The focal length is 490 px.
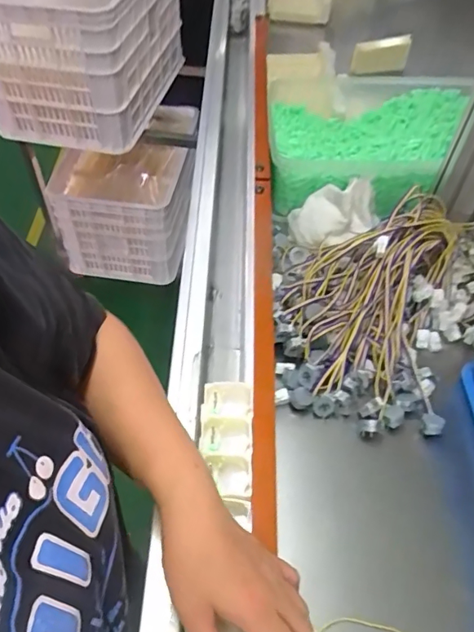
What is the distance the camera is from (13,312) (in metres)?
0.239

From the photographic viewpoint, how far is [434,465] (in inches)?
22.97

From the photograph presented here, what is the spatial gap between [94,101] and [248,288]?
0.811 m

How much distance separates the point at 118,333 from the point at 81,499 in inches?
6.40

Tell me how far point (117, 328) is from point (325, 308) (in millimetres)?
324

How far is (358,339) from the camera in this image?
2.095 feet

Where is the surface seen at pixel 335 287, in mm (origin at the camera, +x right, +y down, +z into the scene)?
(127, -34, 664)

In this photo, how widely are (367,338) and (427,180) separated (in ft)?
0.897

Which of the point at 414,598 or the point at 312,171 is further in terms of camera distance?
the point at 312,171

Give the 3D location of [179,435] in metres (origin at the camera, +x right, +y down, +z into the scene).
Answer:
(-0.042, 0.087, 0.341)

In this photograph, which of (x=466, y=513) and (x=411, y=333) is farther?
(x=411, y=333)

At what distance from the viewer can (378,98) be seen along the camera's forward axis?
3.226ft

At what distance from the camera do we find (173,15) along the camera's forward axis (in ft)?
4.653

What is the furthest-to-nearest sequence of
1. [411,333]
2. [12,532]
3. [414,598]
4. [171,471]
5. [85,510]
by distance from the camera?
[411,333] > [414,598] > [171,471] > [85,510] > [12,532]

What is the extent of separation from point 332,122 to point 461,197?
28.6cm

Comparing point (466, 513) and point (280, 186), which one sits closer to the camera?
point (466, 513)

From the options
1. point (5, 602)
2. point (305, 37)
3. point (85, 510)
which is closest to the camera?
point (5, 602)

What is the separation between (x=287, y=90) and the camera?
3.595ft

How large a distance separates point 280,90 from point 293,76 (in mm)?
53

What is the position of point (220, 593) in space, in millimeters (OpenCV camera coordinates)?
(-11, 172, 287)

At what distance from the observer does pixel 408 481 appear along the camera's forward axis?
1.944 ft

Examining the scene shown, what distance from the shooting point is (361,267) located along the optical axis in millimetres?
674

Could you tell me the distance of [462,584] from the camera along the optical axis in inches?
21.53
